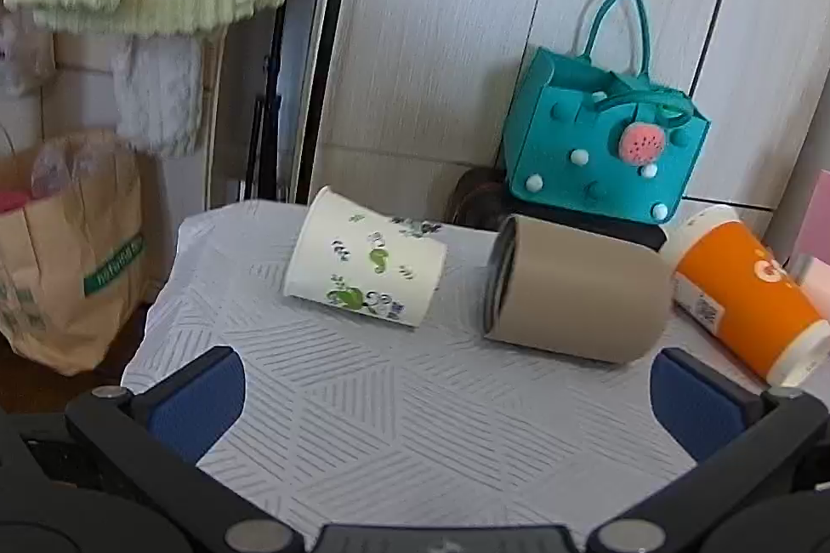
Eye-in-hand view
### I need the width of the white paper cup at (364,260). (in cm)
around 7.9 cm

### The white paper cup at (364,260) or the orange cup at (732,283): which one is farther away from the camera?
the orange cup

